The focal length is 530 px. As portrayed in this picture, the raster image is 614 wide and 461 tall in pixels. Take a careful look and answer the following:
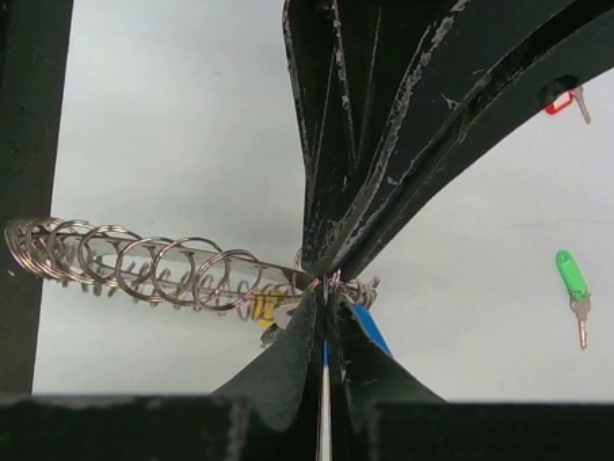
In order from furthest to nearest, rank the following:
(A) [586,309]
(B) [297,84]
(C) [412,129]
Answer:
(A) [586,309]
(B) [297,84]
(C) [412,129]

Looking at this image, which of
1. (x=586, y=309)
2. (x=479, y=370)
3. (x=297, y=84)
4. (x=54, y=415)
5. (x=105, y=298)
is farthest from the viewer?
(x=586, y=309)

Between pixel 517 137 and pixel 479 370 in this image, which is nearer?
pixel 479 370

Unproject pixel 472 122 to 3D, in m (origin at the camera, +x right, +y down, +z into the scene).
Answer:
(0.039, -0.025, 0.123)

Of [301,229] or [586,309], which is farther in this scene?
[586,309]

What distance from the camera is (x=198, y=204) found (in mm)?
353

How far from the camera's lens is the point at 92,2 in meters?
0.355

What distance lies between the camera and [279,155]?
383mm

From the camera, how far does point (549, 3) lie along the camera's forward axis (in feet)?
0.313

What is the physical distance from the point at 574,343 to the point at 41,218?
1.412 ft

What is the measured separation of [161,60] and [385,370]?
12.94 inches

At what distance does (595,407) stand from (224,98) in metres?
0.367

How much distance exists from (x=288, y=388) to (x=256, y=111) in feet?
1.062

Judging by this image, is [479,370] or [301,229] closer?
[301,229]

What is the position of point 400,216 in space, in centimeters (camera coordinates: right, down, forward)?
(2.5, -0.4, 14.2)

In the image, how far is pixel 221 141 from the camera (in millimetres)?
369

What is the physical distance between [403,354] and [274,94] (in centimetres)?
21.4

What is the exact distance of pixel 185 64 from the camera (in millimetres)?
371

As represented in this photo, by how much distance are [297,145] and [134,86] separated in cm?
11.7

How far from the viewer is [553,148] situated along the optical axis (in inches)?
19.69

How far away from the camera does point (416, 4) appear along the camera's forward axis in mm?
118

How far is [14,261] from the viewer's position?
0.306 metres

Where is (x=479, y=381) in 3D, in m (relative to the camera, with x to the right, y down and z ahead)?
(0.136, 0.119, 0.408)
